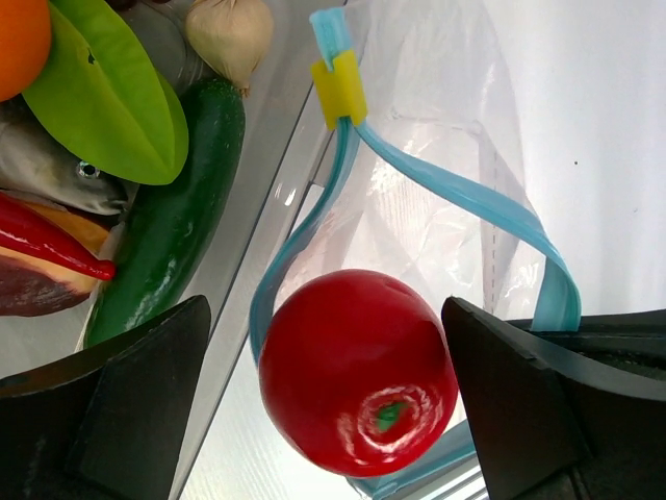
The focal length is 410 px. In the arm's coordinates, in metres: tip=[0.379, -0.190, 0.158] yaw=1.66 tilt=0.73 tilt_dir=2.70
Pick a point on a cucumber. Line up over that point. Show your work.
Cucumber: at (172, 221)
Spot straight below the gripper: (329, 306)
Gap right in the picture ≈ -0.048 m
Gap up in the picture ≈ 0.018 m
Picture right, in the arm's axes = (cos(yaw), sin(yaw)) = (cos(1.66), sin(1.66)) = (-0.089, 0.996)
Picture up, in the arm's axes = (-sin(yaw), cos(yaw)) = (-0.996, -0.089)
Move = gap right * picture right + gap up * picture up = -0.048 * (-0.089, 0.996) + 0.018 * (-0.996, -0.089) = (-0.014, -0.049) m
New position = tip + move = (0.379, -0.190) + (-0.014, -0.049) = (0.365, -0.239) m
Distance to move = sqrt((-0.014)^2 + (-0.049)^2) = 0.051 m
Already lined up (within 0.02 m)? 0.051 >= 0.02, so no
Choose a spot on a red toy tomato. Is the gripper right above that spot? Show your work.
Red toy tomato: at (359, 388)
Spot straight below the gripper: (329, 306)
Gap right in the picture ≈ -0.004 m
Gap up in the picture ≈ -0.014 m
Picture right, in the arm's axes = (cos(yaw), sin(yaw)) = (cos(1.66), sin(1.66)) = (-0.089, 0.996)
Picture up, in the arm's axes = (-sin(yaw), cos(yaw)) = (-0.996, -0.089)
Move = gap right * picture right + gap up * picture up = -0.004 * (-0.089, 0.996) + (-0.014) * (-0.996, -0.089) = (0.014, -0.003) m
New position = tip + move = (0.379, -0.190) + (0.014, -0.003) = (0.393, -0.193) m
Distance to move = sqrt(0.014^2 + (-0.003)^2) = 0.014 m
Lined up (within 0.02 m)? 0.014 < 0.02, so yes
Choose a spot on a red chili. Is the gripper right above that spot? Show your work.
Red chili: at (31, 234)
Spot straight below the gripper: (329, 306)
Gap right in the picture ≈ -0.107 m
Gap up in the picture ≈ 0.018 m
Picture right, in the arm's axes = (cos(yaw), sin(yaw)) = (cos(1.66), sin(1.66)) = (-0.089, 0.996)
Picture up, in the arm's axes = (-sin(yaw), cos(yaw)) = (-0.996, -0.089)
Move = gap right * picture right + gap up * picture up = -0.107 * (-0.089, 0.996) + 0.018 * (-0.996, -0.089) = (-0.008, -0.108) m
New position = tip + move = (0.379, -0.190) + (-0.008, -0.108) = (0.371, -0.298) m
Distance to move = sqrt((-0.008)^2 + (-0.108)^2) = 0.108 m
Lined up (within 0.02 m)? 0.108 >= 0.02, so no
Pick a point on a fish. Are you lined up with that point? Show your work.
Fish: at (37, 166)
Spot straight below the gripper: (329, 306)
Gap right in the picture ≈ -0.103 m
Gap up in the picture ≈ 0.047 m
Picture right, in the arm's axes = (cos(yaw), sin(yaw)) = (cos(1.66), sin(1.66)) = (-0.089, 0.996)
Picture up, in the arm's axes = (-sin(yaw), cos(yaw)) = (-0.996, -0.089)
Move = gap right * picture right + gap up * picture up = -0.103 * (-0.089, 0.996) + 0.047 * (-0.996, -0.089) = (-0.038, -0.107) m
New position = tip + move = (0.379, -0.190) + (-0.038, -0.107) = (0.341, -0.297) m
Distance to move = sqrt((-0.038)^2 + (-0.107)^2) = 0.114 m
Lined up (within 0.02 m)? 0.114 >= 0.02, so no
